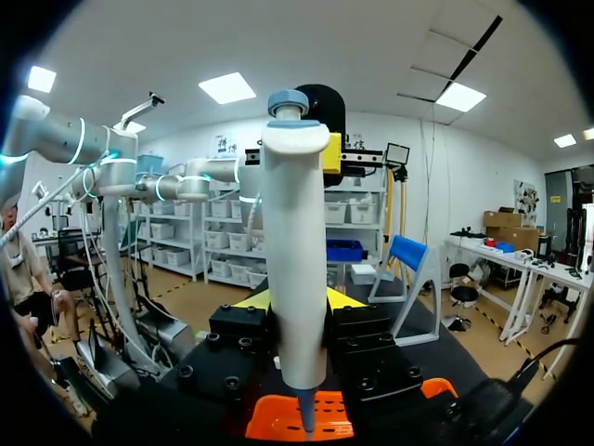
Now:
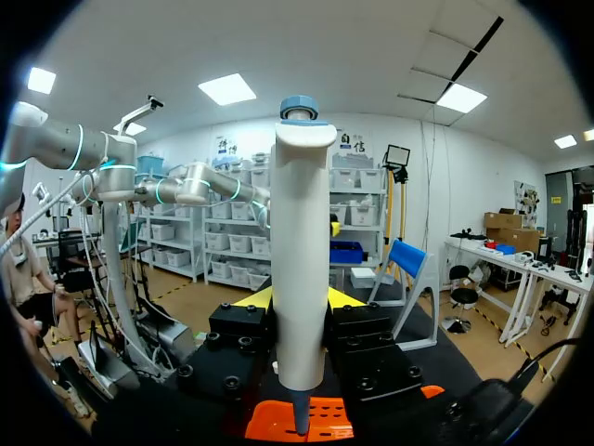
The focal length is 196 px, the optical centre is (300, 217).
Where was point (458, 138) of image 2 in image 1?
[457, 137]
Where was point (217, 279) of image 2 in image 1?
[217, 278]
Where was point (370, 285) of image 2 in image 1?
[371, 282]
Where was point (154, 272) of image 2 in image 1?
[154, 271]
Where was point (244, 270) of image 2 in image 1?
[244, 269]
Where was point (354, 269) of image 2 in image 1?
[354, 266]
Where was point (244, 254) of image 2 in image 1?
[244, 252]
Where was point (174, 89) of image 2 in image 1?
[173, 88]
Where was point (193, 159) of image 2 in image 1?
[193, 156]
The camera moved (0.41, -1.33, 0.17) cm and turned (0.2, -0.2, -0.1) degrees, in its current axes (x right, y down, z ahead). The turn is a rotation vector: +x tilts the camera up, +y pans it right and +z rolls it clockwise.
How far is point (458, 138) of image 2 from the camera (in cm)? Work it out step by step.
Same point in image 1: (457, 137)
Lens distortion: too large to triangulate
Depth ≈ 233.7 cm
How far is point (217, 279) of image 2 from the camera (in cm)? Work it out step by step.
Same point in image 1: (217, 278)
Lens distortion: too large to triangulate
Depth ≈ 249.4 cm
